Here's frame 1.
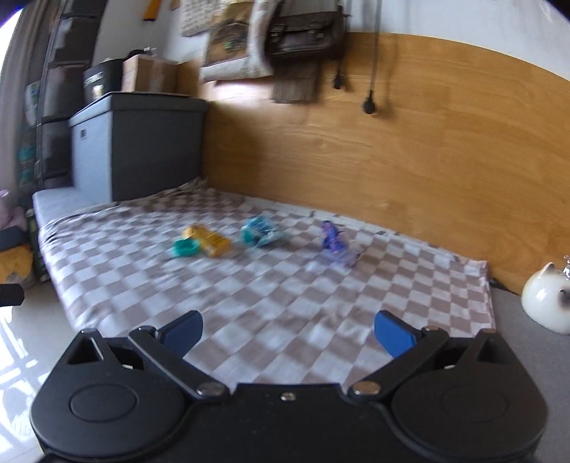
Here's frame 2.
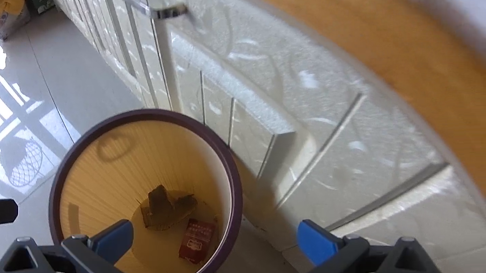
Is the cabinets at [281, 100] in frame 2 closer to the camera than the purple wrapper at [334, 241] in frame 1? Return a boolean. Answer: True
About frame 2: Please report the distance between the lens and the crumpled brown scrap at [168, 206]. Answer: ~48.2 cm
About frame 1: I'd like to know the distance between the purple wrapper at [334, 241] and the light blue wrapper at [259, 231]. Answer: ~15.1 cm
